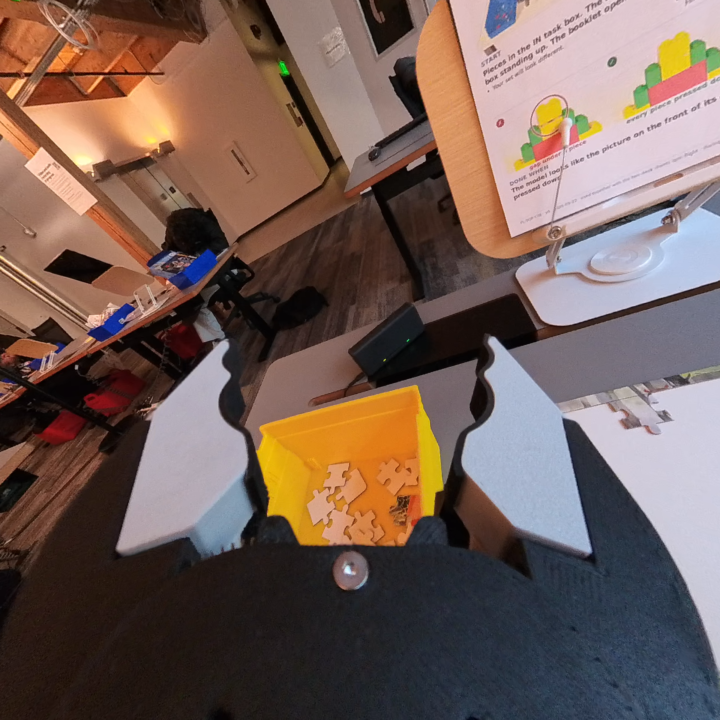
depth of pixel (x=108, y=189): 482cm.
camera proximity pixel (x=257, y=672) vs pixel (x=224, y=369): Pixel (x=257, y=672).
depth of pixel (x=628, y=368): 31cm.
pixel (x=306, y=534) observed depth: 36cm.
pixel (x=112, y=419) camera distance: 319cm.
